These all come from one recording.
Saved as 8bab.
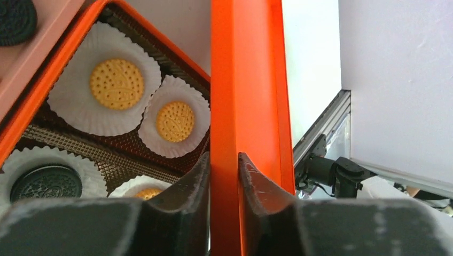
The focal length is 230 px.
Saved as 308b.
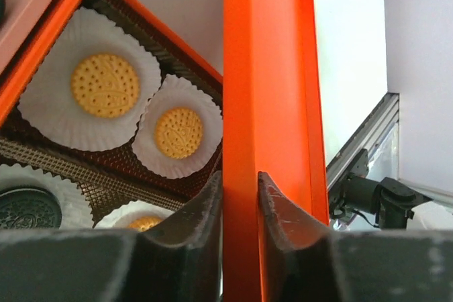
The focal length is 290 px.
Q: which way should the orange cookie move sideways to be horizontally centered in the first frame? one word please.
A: right
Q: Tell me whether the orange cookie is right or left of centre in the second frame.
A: left
